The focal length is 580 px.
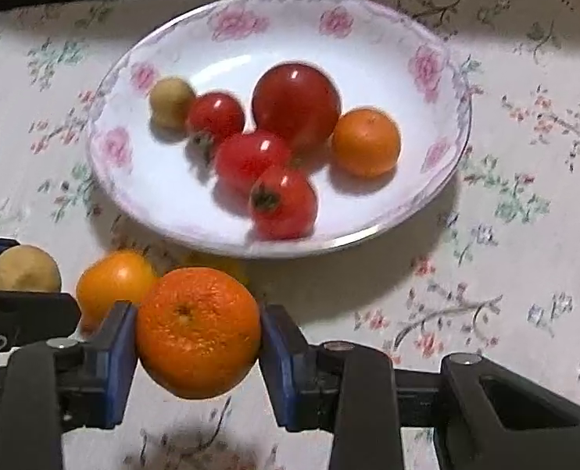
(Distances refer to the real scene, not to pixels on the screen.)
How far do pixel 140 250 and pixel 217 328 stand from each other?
0.437 ft

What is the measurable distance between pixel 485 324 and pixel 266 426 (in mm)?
96

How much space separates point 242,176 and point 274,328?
0.128 m

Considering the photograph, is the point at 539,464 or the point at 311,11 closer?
the point at 539,464

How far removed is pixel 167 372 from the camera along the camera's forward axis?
0.137 m

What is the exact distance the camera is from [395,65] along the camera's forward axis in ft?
0.986

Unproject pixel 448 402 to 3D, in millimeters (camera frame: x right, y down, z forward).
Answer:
(26, 27, 89)

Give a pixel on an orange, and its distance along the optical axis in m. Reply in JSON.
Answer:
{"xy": [198, 330], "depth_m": 0.139}

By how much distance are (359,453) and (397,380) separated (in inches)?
1.34

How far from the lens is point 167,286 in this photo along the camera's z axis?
0.146 m

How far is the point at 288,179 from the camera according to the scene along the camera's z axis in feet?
0.749

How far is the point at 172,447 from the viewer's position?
0.673 ft

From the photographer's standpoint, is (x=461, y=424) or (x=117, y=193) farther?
(x=117, y=193)

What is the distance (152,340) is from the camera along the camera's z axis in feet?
0.455

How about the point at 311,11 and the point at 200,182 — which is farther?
the point at 311,11

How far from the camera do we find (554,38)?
325 millimetres

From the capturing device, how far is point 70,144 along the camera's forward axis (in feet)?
1.003

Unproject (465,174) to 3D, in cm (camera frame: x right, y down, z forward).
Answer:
(8.6, -2.8, 27.5)

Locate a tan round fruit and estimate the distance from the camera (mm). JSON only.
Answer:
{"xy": [171, 101], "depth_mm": 282}
